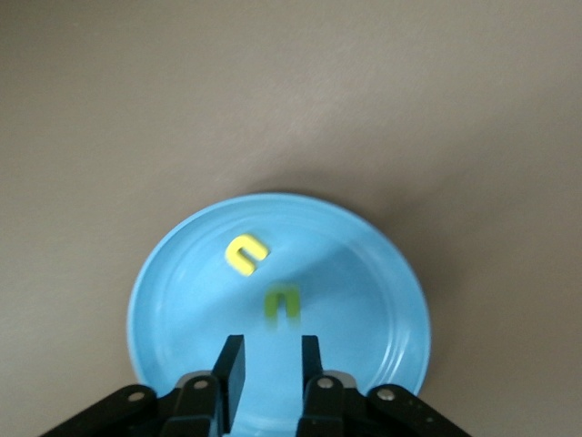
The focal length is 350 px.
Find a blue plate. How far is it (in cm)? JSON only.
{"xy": [362, 299], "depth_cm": 23.6}
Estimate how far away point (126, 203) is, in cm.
24.0
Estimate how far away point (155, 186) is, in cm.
23.6
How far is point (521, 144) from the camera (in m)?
0.219
